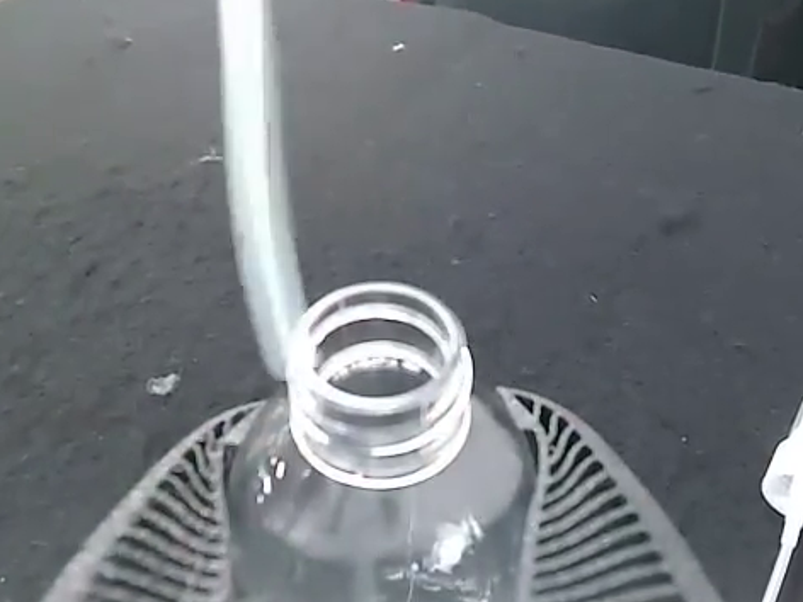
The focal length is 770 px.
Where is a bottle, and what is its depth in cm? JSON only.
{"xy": [383, 482], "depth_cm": 9.8}
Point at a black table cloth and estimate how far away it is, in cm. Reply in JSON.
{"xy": [674, 250], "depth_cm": 33.1}
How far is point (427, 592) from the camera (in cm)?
10.1
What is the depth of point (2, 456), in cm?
28.7
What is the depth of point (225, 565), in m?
0.10
